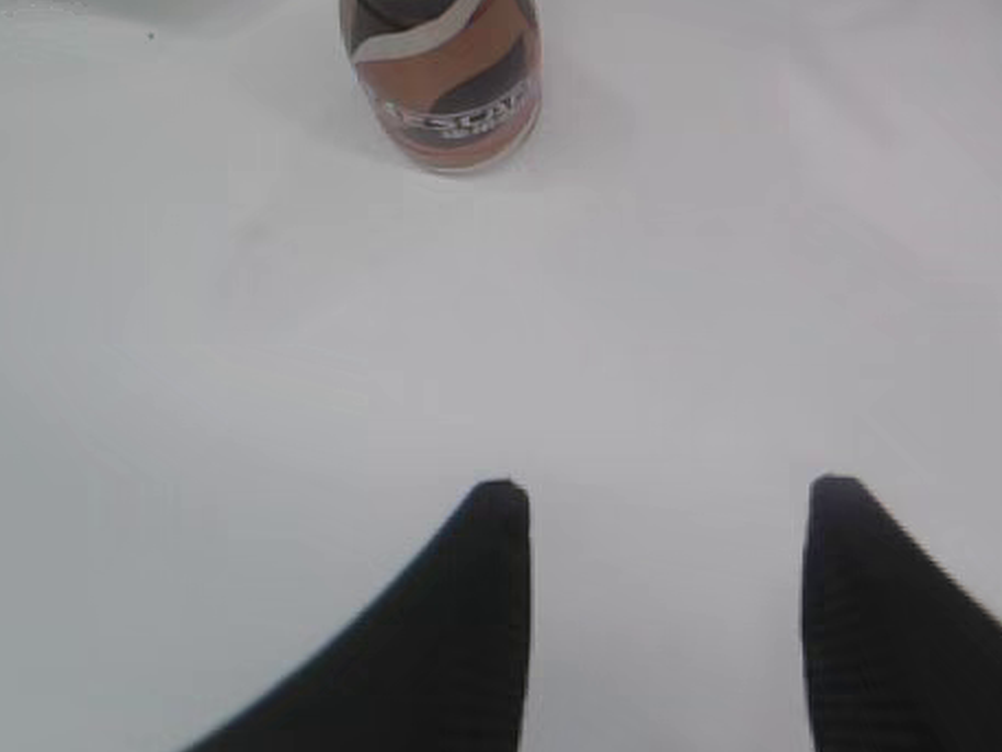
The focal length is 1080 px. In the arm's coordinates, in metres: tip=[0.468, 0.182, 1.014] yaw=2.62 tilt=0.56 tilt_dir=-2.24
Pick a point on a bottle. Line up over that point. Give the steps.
Bottle: at (433, 3)
Where the gripper would land: (589, 499)
Error right in the image ≈ -0.047 m
Error up in the image ≈ 0.125 m
Image right, in the arm's axes = (cos(yaw), sin(yaw)) = (cos(2.62), sin(2.62)) = (-0.867, 0.498)
Image up, in the arm's axes = (-sin(yaw), cos(yaw)) = (-0.498, -0.867)
Move = error right · image right + error up · image up = -0.047 · (-0.867, 0.498) + 0.125 · (-0.498, -0.867) = (-0.022, -0.132) m
Goal = tip + move = (0.468, 0.182) + (-0.022, -0.132) = (0.446, 0.050) m
Length of the move = √((-0.022)² + (-0.132)²) = 0.134 m
Lined up already (within 0.02 m)? 0.134 ≥ 0.02, so no
